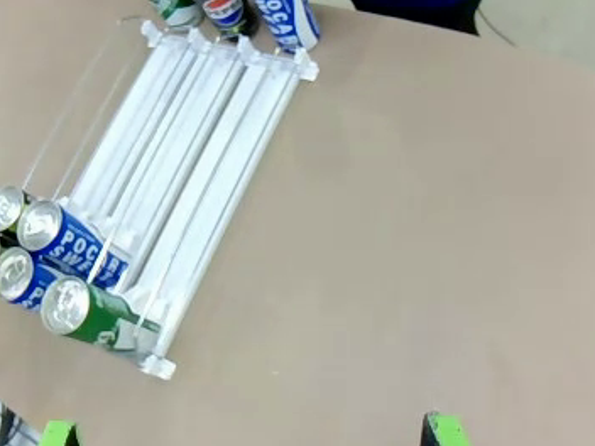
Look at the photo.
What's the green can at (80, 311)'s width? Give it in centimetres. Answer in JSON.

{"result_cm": 4.7}

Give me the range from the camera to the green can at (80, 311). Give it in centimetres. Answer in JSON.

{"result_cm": 50.2}

